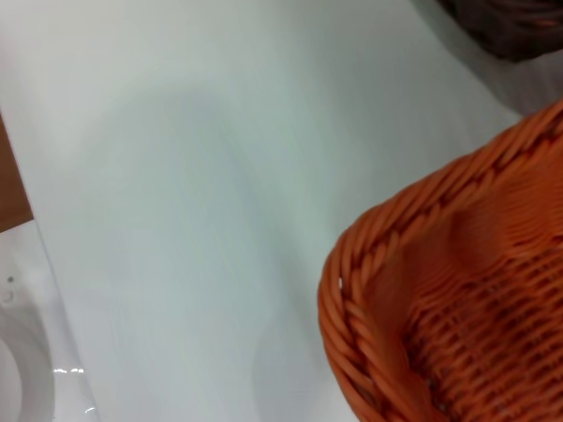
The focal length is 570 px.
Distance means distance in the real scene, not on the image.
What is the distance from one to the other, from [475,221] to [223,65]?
0.151 meters

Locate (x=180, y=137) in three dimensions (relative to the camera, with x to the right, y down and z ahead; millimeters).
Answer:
(-50, -37, 283)

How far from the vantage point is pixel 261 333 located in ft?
0.851

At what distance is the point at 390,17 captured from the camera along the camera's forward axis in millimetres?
294

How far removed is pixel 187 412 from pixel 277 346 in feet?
0.159

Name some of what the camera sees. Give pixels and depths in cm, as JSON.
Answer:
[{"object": "brown basket", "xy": [522, 18], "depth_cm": 20.4}]

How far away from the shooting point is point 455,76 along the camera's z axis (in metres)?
0.285

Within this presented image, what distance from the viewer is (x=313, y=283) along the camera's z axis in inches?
10.38

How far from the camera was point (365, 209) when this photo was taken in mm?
271

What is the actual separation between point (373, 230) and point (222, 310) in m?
0.110

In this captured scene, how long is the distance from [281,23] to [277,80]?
3.2 cm

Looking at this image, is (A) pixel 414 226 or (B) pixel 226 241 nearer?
(A) pixel 414 226

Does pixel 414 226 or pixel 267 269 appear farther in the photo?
pixel 267 269

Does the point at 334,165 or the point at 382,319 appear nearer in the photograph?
the point at 382,319

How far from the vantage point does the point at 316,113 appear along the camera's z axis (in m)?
0.283

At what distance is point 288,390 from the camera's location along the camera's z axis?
25.3cm

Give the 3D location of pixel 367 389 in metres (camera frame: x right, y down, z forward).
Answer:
(0.024, 0.050, 0.160)

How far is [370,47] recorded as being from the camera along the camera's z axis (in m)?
0.290
